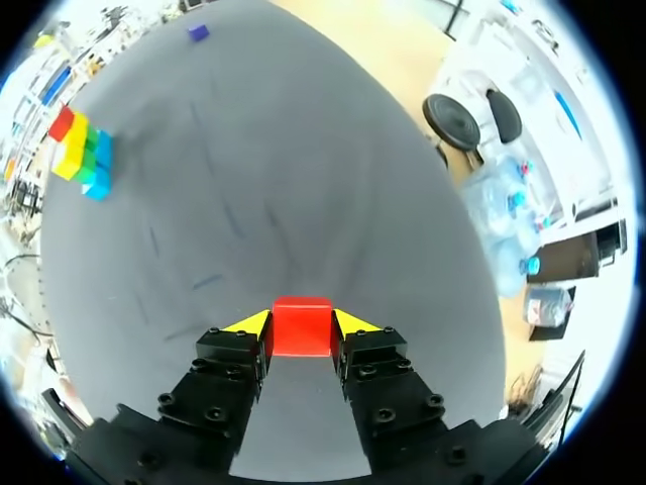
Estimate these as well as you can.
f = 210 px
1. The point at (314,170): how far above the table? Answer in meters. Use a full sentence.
The point at (314,170) is 0.000 m above the table.
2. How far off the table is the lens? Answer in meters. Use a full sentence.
The lens's height over the table is 0.172 m.
